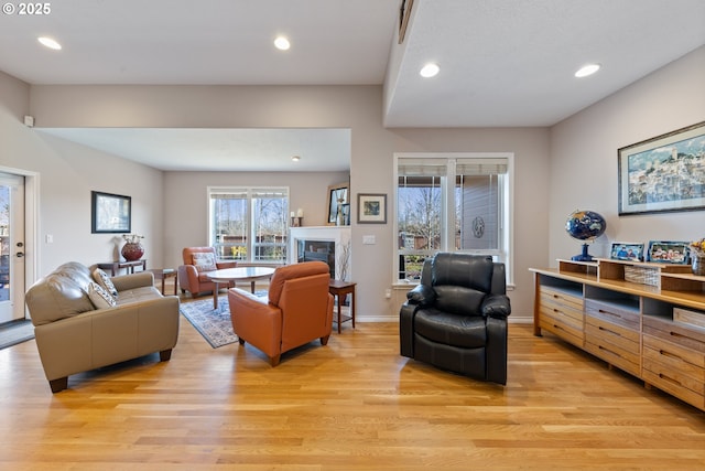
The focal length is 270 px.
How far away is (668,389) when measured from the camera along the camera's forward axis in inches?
74.8

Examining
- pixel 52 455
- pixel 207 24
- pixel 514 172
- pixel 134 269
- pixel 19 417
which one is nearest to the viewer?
pixel 52 455

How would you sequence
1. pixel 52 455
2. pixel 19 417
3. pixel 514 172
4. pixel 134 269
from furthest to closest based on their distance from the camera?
pixel 134 269 → pixel 514 172 → pixel 19 417 → pixel 52 455

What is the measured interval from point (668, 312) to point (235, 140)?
16.2 feet

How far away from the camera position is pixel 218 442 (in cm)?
162

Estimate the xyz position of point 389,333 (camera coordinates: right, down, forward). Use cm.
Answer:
(44, 117, 325)

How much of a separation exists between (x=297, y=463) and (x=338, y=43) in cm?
342

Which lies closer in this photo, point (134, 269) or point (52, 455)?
point (52, 455)

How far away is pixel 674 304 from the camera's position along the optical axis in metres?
1.99

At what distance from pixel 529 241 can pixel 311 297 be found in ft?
9.78

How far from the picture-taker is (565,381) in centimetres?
225

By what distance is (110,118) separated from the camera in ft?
11.5

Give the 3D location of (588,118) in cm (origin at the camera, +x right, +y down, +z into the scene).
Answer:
(266, -132, 307)

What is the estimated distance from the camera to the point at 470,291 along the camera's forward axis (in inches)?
106

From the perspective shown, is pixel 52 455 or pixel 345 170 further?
pixel 345 170

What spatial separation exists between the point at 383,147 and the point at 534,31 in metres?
1.93

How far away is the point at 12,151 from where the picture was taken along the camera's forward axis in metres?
3.34

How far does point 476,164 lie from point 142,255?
596cm

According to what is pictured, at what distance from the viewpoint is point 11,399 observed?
199 cm

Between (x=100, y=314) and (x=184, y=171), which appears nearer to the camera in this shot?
(x=100, y=314)

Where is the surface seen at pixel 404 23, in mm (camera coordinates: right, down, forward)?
(394, -1594, 2055)

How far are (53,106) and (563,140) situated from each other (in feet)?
21.4

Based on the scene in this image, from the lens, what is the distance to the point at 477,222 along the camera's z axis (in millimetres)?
3732
